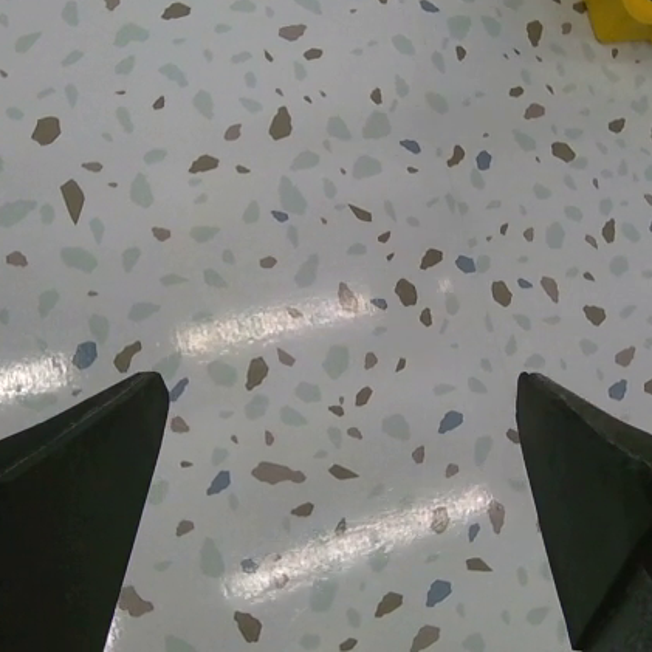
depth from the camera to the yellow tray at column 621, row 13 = 0.464 m
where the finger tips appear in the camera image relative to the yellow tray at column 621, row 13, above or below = below
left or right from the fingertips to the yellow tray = right
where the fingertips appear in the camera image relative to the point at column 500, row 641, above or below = above
